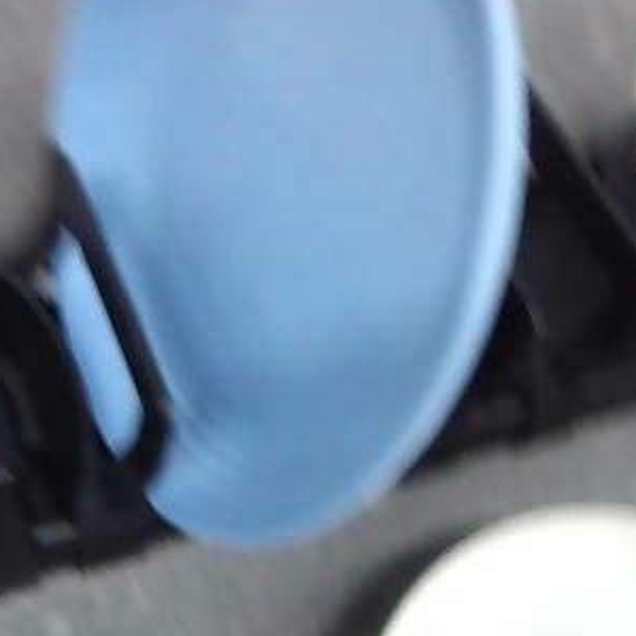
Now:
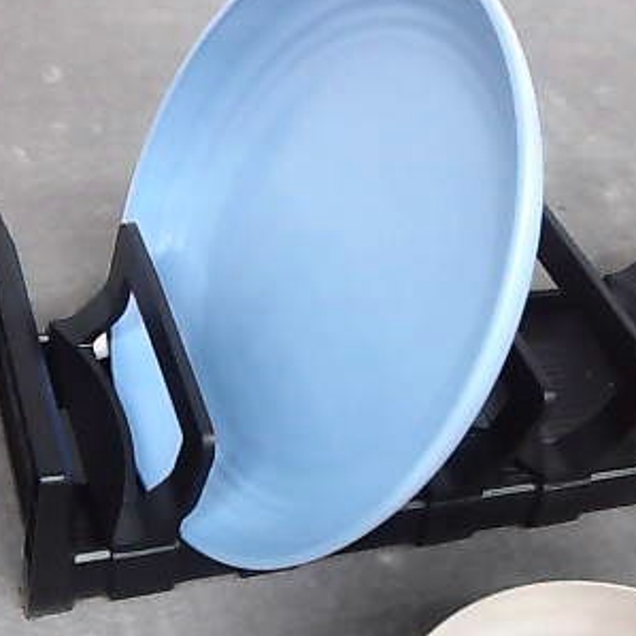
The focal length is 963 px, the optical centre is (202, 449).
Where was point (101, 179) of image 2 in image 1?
[33, 74]
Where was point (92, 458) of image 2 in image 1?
[47, 420]
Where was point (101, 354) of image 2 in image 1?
[47, 299]
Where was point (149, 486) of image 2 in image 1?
[111, 448]
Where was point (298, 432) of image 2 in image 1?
[268, 388]
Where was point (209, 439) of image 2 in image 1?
[165, 404]
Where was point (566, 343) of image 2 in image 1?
[550, 237]
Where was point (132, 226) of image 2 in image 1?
[68, 157]
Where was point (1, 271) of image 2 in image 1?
out of view
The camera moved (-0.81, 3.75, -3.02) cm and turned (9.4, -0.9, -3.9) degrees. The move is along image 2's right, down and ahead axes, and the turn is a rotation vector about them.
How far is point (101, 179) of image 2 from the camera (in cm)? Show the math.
Same point in image 1: (33, 74)
Lens distortion: small
Corrected for the turn = (33, 74) rotated by (-9.4, 0.9, 3.9) degrees = (76, 238)
Parallax in y = 238 − 179 = 59 px
Pixels from centre = 238 − 449 = -211 px
Depth = (focal length × move down − pixels from centre × move ahead) ÷ parallax = (963 × 3.75 − (-211) × (-3.02)) ÷ 59 = (3611.25 − 637.22) ÷ 59 = 2974.03 ÷ 59 = 50.4 cm
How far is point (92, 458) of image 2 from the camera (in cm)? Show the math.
Same point in image 1: (47, 420)
Lens distortion: small
Corrected for the turn = (47, 420) rotated by (-9.4, 0.9, 3.9) degrees = (58, 568)
Parallax in y = 568 − 458 = 110 px
Pixels from centre = 568 − 449 = 119 px
Depth = (focal length × move down − pixels from centre × move ahead) ÷ parallax = (963 × 3.75 − 119 × (-3.02)) ÷ 110 = (3611.25 − (-359.38)) ÷ 110 = 3970.63 ÷ 110 = 36.1 cm
